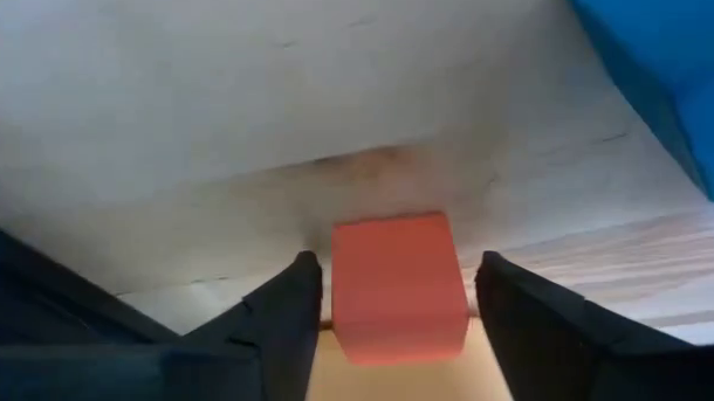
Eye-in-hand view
- What distance separates the spot at pixel 277,246 from the camera?
- 11.3 centimeters.
- Guess how far the spot at pixel 608,392 is from the lens.
- 5.4 centimeters.
- What's the z-distance of the spot at pixel 304,332 from the camera?
- 8.3 centimeters.
- From the camera's point of view, is the spot at pixel 101,297 or the spot at pixel 583,191 farther away?
- The spot at pixel 101,297.
- What is the Euclidean distance between the spot at pixel 304,332 and the spot at pixel 608,392?
- 5.6 centimeters.
- Compute the depth of the spot at pixel 403,152 in camera coordinates.
- 8.3 centimeters.
- How far apart are the spot at pixel 101,297 and the spot at pixel 403,152 in real space, point to point?
- 11.5 centimeters.
- What's the length of the vector from the spot at pixel 277,246 to the spot at pixel 583,191?
- 8.5 centimeters.
